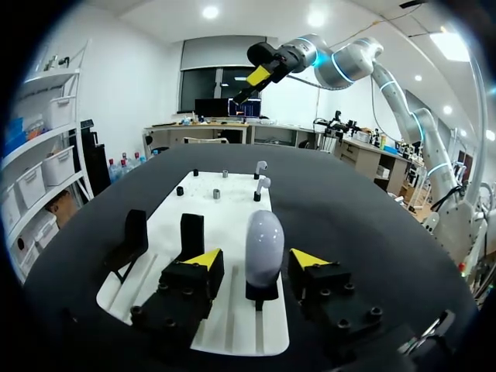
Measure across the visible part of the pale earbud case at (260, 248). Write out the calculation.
Physical span ≈ 2.3 cm
Edges: (245, 247), (283, 250)
Span in pixels = √((283 − 245)² + (250 − 247)²) = 38 px
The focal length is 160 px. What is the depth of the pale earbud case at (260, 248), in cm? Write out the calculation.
Distance from the camera = focal length × physical span ÷ span in pixels = 160 × 2.3 ÷ 38 = 9.7 cm
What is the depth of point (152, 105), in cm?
212.4
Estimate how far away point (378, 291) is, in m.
0.104
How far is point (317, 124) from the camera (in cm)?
223.5
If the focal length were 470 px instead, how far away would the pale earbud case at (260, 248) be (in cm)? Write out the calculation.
Distance from the camera = focal length × physical span ÷ span in pixels = 470 × 2.3 ÷ 38 = 28.4 cm
